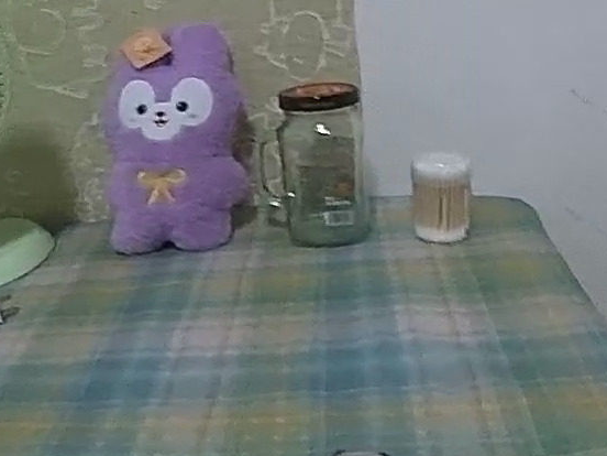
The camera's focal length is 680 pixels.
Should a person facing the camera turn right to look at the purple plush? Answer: yes
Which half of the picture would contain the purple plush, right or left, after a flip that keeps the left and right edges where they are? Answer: left
